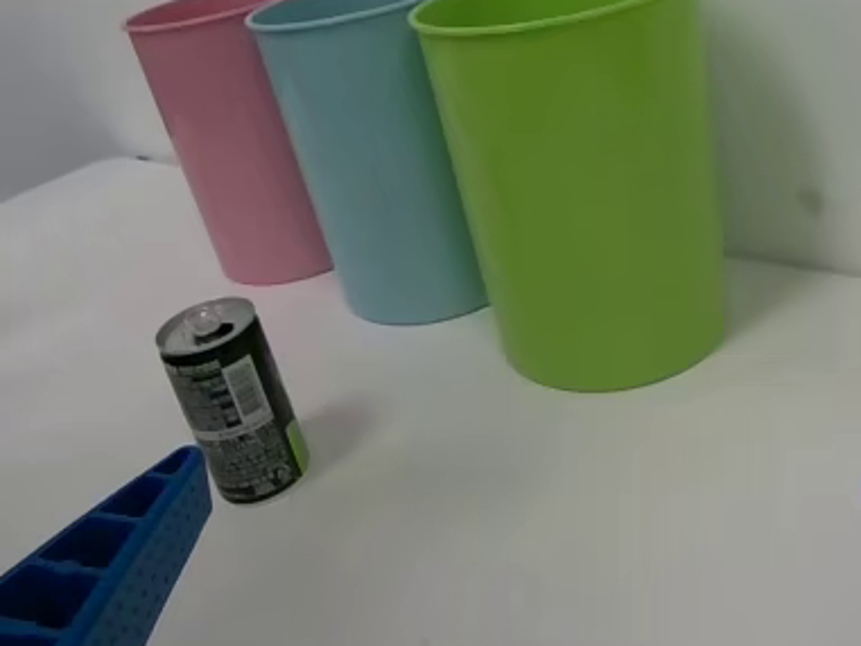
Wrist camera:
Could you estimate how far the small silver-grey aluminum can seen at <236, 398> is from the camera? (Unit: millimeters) About 458 mm from the camera.
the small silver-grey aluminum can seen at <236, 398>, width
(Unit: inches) I'd say 2.0 in.
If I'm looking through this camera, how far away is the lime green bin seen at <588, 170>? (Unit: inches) 18.0 in, roughly.
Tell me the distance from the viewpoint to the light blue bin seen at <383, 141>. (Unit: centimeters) Depth: 56.6 cm.
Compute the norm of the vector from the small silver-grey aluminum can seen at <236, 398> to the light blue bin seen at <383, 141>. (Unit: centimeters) Somewhere around 18.8 cm.
